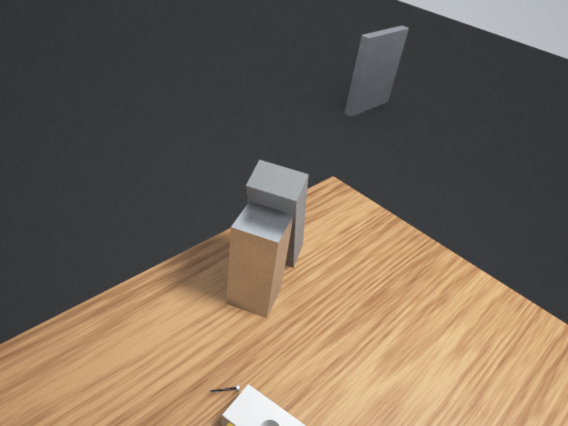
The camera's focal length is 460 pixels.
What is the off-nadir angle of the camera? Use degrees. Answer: 51°.
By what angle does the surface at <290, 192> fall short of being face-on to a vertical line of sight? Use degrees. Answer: 19°.
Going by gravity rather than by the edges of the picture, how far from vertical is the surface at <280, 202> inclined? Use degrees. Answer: 19°.
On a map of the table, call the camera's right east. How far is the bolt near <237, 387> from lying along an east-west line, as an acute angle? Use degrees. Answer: 12°.
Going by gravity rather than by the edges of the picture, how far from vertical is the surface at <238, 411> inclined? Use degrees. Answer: 90°.
